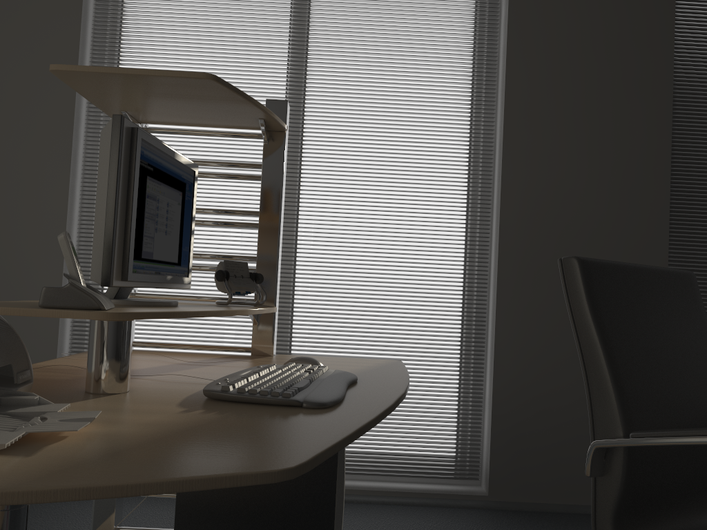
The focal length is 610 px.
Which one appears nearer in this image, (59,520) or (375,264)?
(59,520)

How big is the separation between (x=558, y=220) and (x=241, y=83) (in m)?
1.64

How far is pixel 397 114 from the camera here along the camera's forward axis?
3.06 metres

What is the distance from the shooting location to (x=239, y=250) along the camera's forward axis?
114 inches

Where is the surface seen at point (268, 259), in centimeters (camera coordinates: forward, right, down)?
(197, -27, -2)

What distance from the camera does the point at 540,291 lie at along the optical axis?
2847 mm

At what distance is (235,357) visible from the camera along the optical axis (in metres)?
1.86

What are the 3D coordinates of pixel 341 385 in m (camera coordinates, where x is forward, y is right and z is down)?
(1.33, -0.03, 0.26)

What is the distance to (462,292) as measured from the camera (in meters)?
3.02

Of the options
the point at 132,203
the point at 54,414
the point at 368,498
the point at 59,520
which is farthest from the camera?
the point at 368,498

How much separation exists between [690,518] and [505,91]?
6.87ft

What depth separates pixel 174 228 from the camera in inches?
64.5

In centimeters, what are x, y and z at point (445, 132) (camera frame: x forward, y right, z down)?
(296, 45, -64)

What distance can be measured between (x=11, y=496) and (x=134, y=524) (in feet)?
6.58

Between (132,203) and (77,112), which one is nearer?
(132,203)

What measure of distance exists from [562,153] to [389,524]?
6.02ft

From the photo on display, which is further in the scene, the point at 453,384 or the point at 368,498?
the point at 453,384

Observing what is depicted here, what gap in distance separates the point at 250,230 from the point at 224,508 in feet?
5.15

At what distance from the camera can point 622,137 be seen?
2.89m

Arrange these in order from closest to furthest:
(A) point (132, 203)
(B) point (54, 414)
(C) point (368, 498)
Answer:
(B) point (54, 414)
(A) point (132, 203)
(C) point (368, 498)

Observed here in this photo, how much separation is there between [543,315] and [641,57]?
4.30ft

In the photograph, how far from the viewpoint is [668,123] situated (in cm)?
289

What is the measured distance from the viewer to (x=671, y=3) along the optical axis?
9.58 feet
